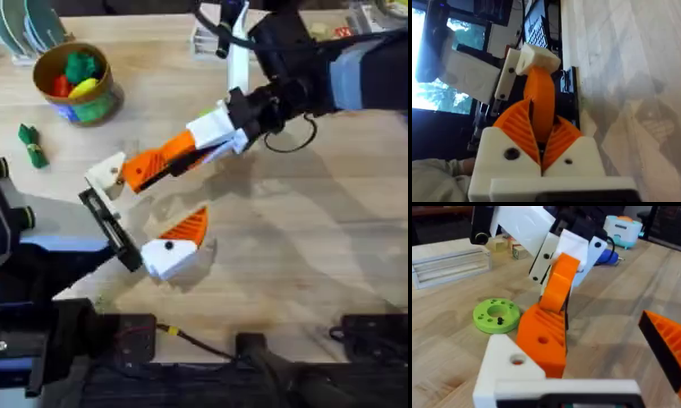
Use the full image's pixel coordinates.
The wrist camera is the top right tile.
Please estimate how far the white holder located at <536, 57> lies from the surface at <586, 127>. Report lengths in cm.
23.6
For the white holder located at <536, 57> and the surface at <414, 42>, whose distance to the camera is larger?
surface at <414, 42>
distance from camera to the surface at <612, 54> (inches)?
14.5
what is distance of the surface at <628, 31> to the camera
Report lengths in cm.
33.7
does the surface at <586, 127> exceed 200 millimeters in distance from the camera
Yes.
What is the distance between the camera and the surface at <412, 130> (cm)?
149.9
